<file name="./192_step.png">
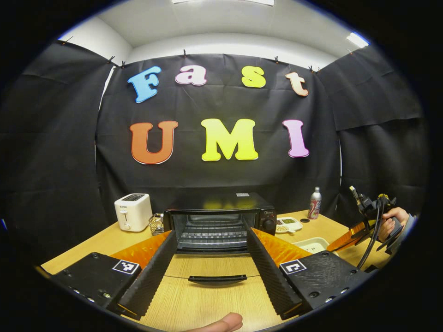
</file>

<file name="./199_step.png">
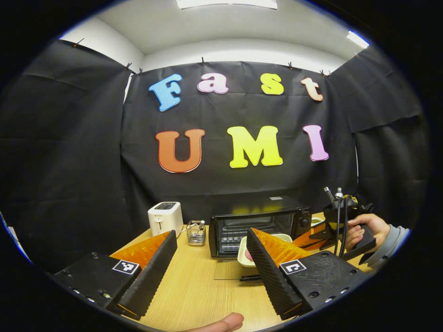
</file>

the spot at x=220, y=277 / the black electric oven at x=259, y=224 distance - 337 mm
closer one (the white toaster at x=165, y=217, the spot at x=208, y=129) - the white toaster at x=165, y=217
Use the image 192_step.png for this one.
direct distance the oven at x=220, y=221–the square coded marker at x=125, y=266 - 578 mm
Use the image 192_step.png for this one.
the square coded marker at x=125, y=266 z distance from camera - 52 mm
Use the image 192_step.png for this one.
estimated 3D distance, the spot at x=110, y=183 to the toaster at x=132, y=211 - 443 mm
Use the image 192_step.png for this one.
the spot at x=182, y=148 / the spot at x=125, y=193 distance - 482 mm
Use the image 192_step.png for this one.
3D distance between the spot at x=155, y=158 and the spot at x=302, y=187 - 938 mm
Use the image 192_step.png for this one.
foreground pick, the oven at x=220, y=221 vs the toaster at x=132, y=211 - the toaster
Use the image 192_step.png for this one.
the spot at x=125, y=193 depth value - 744 mm
